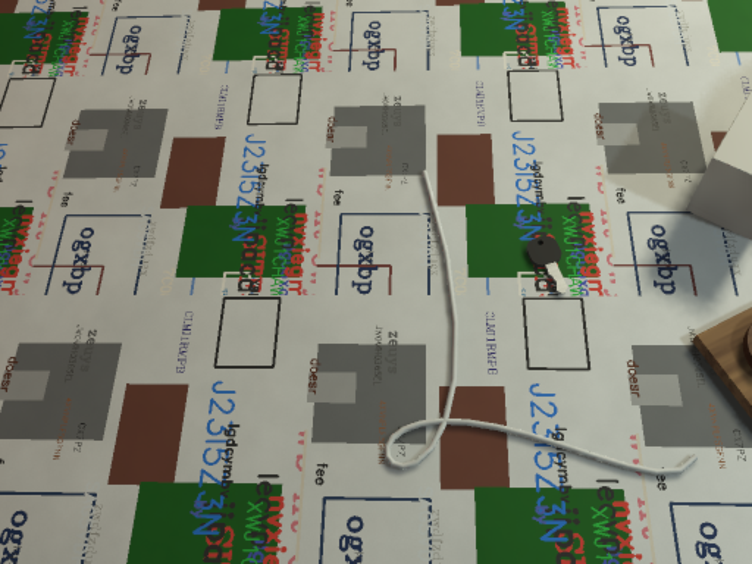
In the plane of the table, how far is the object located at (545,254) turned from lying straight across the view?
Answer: 74°.
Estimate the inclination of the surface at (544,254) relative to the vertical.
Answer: 90°.
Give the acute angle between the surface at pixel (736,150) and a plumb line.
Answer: 90°.
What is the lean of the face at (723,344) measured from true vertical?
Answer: 90°.
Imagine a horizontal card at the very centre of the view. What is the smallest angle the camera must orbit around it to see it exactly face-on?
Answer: 29°.
